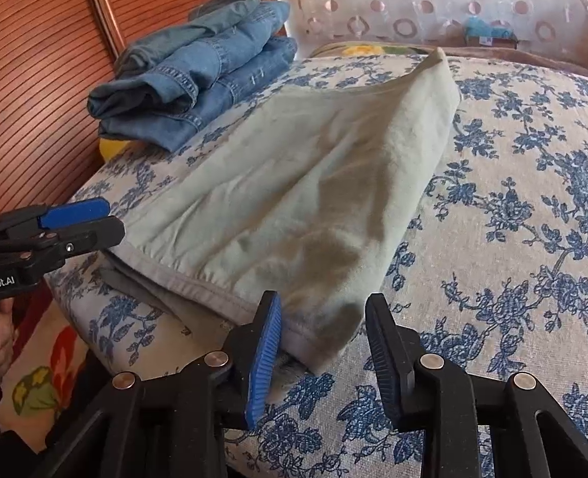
Quick one: the surface at [415, 341] nearer the lens than the surface at [491, 395]? (Y/N) Answer: N.
camera to the surface at [397, 134] distance pls
[centimeters] Answer: 18.1 centimeters.
How far are the surface at [483, 309] and the surface at [580, 334] from each other? [centimeters] Answer: 5.6 centimeters.
